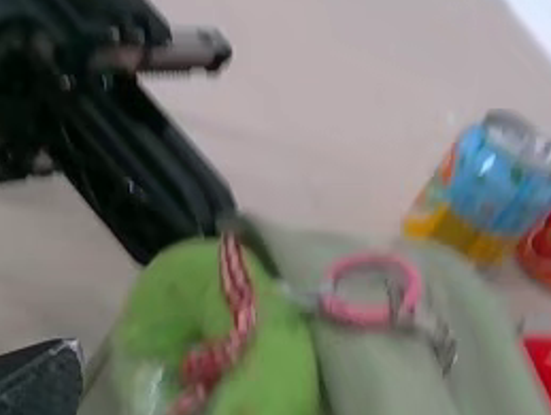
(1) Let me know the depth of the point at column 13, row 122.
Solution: 9.3 inches
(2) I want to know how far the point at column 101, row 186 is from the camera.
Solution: 9.3 inches
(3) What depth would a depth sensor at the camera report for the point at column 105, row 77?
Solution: 9.3 inches
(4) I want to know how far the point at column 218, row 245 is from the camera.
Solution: 8.3 inches
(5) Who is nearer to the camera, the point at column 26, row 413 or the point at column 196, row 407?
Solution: the point at column 26, row 413
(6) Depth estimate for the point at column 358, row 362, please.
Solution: 7.2 inches
